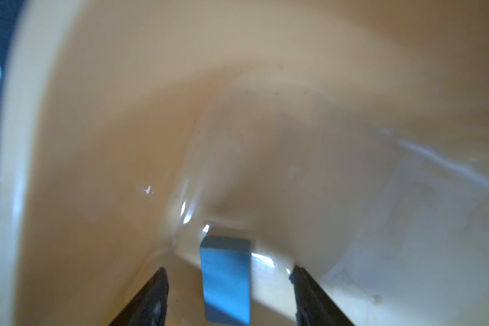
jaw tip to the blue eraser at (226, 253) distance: 0.6 inches.
